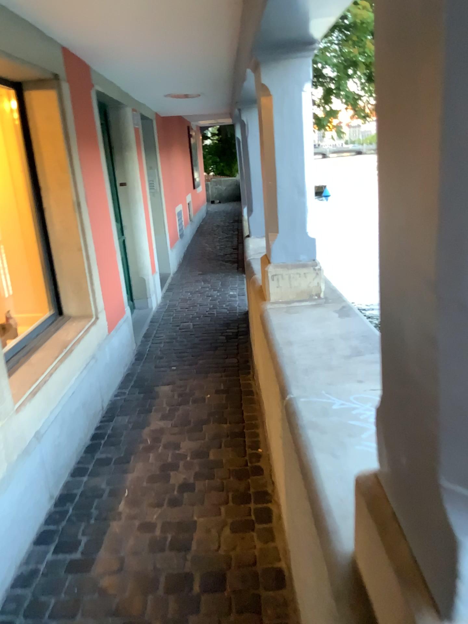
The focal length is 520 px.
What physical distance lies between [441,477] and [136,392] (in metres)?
2.93

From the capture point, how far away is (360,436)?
1.28 metres

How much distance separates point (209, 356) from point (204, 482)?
62.6 inches

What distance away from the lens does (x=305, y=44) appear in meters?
2.04

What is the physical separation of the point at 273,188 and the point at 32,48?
1357mm

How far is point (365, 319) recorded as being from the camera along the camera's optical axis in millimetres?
2121

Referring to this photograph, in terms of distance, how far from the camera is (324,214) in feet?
8.11

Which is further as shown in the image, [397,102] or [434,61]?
[397,102]

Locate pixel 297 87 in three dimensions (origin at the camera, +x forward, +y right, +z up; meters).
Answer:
(2.22, 0.28, 0.94)

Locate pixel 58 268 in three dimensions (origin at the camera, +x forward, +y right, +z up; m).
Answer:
(3.12, -1.05, 0.22)

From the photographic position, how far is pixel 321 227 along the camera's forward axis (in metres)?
2.48

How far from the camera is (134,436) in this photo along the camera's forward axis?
279 cm

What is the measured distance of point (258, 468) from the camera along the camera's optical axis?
2.42 meters

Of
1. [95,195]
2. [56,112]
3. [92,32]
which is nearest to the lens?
[92,32]

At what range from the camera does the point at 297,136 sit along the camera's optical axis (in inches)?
90.7

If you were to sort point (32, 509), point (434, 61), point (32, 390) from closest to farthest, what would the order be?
point (434, 61) < point (32, 509) < point (32, 390)

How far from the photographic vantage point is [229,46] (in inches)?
122

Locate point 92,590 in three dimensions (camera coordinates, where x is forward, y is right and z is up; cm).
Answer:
(177, -48, -98)

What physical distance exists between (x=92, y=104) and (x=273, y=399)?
2.62m

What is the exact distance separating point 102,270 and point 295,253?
57.0 inches

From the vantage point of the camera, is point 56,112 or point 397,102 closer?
point 397,102

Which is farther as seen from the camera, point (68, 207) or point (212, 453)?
point (68, 207)

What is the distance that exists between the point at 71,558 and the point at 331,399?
1.20 meters
